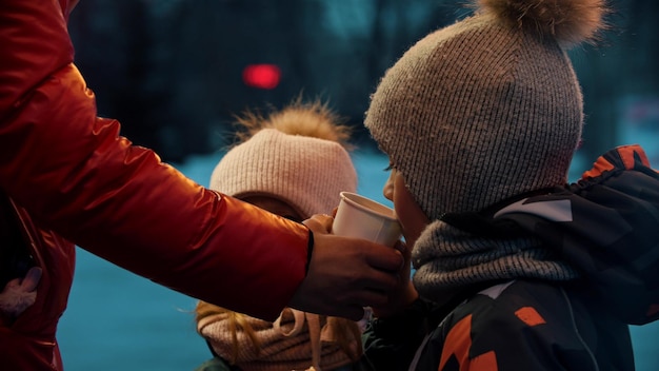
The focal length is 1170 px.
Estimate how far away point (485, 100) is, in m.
1.137
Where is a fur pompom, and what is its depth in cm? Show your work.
Location: (298, 122)
Edge pixels: (236, 118), (350, 128)
Span in pixels = sqrt((350 - 236)**2 + (128 - 118)**2) = 114 px
True span ~ 15.9 cm
Distance from the camera = focal length * true span / span in pixels = 1170 * 15.9 / 114 = 163.2 cm
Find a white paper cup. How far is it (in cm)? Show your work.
Location: (365, 220)
Edge pixels: (337, 209), (401, 234)
Span in pixels = sqrt((401 - 337)**2 + (234 - 209)**2) = 69 px
True span ~ 7.0 cm
Distance from the camera = focal length * true span / span in pixels = 1170 * 7.0 / 69 = 118.7 cm
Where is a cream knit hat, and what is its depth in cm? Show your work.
Location: (290, 160)
Edge pixels: (215, 168), (350, 156)
Span in pixels = sqrt((350 - 215)**2 + (168 - 156)**2) = 136 px
True span ~ 17.3 cm
Distance from the camera = focal length * true span / span in pixels = 1170 * 17.3 / 136 = 148.8 cm
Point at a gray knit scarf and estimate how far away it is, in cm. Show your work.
Location: (477, 260)
Edge pixels: (414, 260), (574, 269)
Span in pixels = sqrt((574 - 414)**2 + (269 - 260)**2) = 160 px
True span ~ 15.2 cm
Distance from the camera = focal length * true span / span in pixels = 1170 * 15.2 / 160 = 111.2 cm
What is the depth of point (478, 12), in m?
1.226
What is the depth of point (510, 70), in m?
1.143
